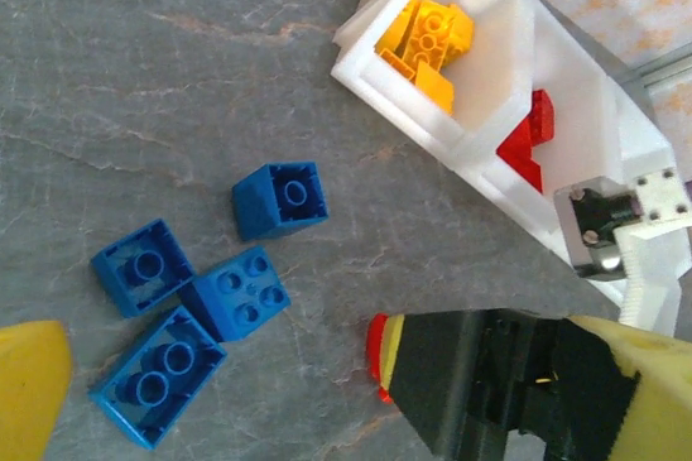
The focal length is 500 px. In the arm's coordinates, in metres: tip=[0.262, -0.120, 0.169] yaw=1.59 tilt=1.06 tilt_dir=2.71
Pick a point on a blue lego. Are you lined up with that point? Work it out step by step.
Blue lego: at (158, 377)
Where the gripper would land, going straight down: (95, 374)
Gap right in the picture ≈ 0.024 m
Gap up in the picture ≈ 0.000 m
Picture right, in the arm's axes = (cos(yaw), sin(yaw)) = (cos(1.59), sin(1.59)) = (-0.019, 1.000)
Picture up, in the arm's axes = (-sin(yaw), cos(yaw)) = (-1.000, -0.019)
Move = gap right × picture right + gap up × picture up = 0.024 × (-0.019, 1.000) + 0.000 × (-1.000, -0.019) = (0.000, 0.024) m
Target = tip + move = (0.262, -0.120) + (0.000, 0.024) = (0.262, -0.096) m
Length of the move = √(0.000² + 0.024²) = 0.024 m
Lined up (within 0.02 m)? 0.024 ≥ 0.02, so no
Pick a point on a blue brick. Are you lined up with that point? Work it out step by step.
Blue brick: at (144, 267)
Where the gripper would land, going straight down: (95, 374)
Gap right in the picture ≈ 0.014 m
Gap up in the picture ≈ 0.045 m
Picture right, in the arm's axes = (cos(yaw), sin(yaw)) = (cos(1.59), sin(1.59)) = (-0.019, 1.000)
Picture up, in the arm's axes = (-sin(yaw), cos(yaw)) = (-1.000, -0.019)
Move = gap right × picture right + gap up × picture up = 0.014 × (-0.019, 1.000) + 0.045 × (-1.000, -0.019) = (-0.045, 0.013) m
Target = tip + move = (0.262, -0.120) + (-0.045, 0.013) = (0.217, -0.107) m
Length of the move = √((-0.045)² + 0.013²) = 0.047 m
Lined up (within 0.02 m)? 0.047 ≥ 0.02, so no
